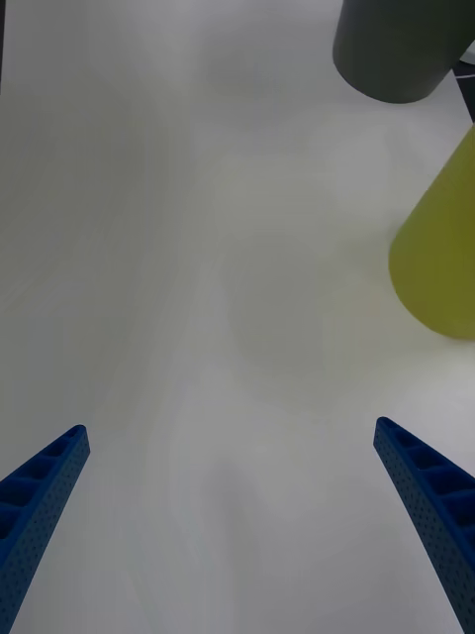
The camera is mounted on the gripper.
**Question:** Let me know the depth of pixel x=142, y=428.
**Answer:** 34.6 centimetres

**Question:** Let me know the depth of pixel x=446, y=614.
**Answer:** 32.5 centimetres

**Question:** Let me know the depth of pixel x=222, y=87.
**Answer:** 49.5 centimetres

**Question:** Let me know the depth of pixel x=344, y=263.
**Answer:** 42.7 centimetres

